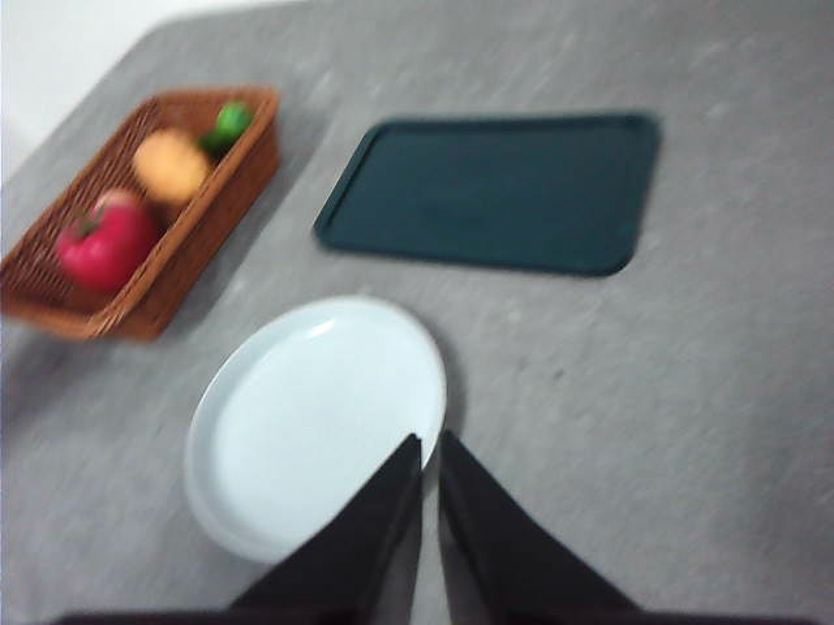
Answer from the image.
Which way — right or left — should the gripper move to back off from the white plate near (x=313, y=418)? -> right
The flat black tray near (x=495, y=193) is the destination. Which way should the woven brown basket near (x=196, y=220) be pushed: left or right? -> right
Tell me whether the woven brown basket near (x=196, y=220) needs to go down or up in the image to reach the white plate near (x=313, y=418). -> down
